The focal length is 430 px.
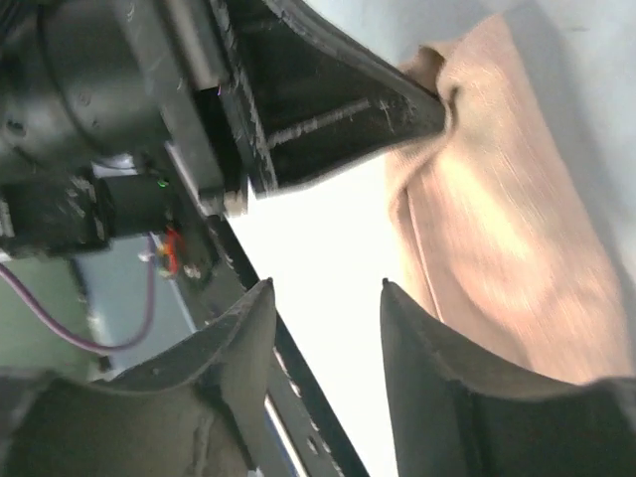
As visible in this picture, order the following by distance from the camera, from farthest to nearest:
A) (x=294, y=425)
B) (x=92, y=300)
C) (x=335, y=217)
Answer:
1. (x=92, y=300)
2. (x=294, y=425)
3. (x=335, y=217)

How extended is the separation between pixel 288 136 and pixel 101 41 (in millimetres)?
69

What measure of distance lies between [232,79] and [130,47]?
0.03 metres

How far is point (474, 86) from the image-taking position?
0.17 metres

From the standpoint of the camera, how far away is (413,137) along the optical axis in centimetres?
18.1

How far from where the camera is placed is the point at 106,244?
385 millimetres

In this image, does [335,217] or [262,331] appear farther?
[335,217]

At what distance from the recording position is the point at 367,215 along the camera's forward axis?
0.809 ft

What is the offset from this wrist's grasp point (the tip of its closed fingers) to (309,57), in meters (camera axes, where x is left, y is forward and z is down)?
(0.006, 0.003, -0.081)

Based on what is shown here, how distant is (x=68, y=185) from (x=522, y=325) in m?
0.35

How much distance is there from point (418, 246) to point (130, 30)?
0.14 m

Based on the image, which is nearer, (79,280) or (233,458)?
(233,458)

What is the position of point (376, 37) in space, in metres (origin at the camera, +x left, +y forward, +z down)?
(-0.030, 0.220, -0.104)

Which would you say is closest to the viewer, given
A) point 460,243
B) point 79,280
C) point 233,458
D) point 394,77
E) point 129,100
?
point 233,458

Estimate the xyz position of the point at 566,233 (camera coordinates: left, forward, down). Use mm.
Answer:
(-96, 160, -2)

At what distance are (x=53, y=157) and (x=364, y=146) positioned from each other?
117 mm

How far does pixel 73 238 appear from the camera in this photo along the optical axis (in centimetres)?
35.3

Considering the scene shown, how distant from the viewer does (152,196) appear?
419mm

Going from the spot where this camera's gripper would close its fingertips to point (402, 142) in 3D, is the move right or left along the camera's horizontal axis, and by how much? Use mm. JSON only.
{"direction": "right", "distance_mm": 33}

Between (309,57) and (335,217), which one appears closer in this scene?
(309,57)

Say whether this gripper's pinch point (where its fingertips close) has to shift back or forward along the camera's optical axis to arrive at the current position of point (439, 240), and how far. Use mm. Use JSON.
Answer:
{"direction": "forward", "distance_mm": 45}

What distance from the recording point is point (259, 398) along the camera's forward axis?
0.11m

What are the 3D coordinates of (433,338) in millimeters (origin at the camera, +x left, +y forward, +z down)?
(-25, 91, 21)

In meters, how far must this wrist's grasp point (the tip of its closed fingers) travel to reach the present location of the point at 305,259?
0.15

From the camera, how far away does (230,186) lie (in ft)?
0.52

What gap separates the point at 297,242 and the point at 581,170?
0.617 ft

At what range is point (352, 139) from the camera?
0.580 ft
